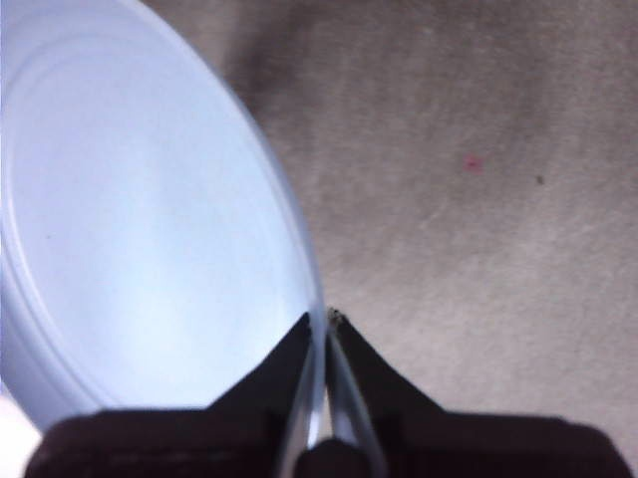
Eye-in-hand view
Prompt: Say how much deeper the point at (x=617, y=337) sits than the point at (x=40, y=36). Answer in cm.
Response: 11.2 cm

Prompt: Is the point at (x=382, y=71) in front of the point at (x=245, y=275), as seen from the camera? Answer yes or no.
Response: no

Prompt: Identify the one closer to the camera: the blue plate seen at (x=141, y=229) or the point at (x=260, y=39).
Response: the blue plate seen at (x=141, y=229)

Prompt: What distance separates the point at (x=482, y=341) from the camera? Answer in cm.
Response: 27.3 cm

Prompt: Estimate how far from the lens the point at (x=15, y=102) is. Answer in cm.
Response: 15.3 cm

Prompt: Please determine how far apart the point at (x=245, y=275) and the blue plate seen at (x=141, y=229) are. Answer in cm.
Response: 4.3 cm

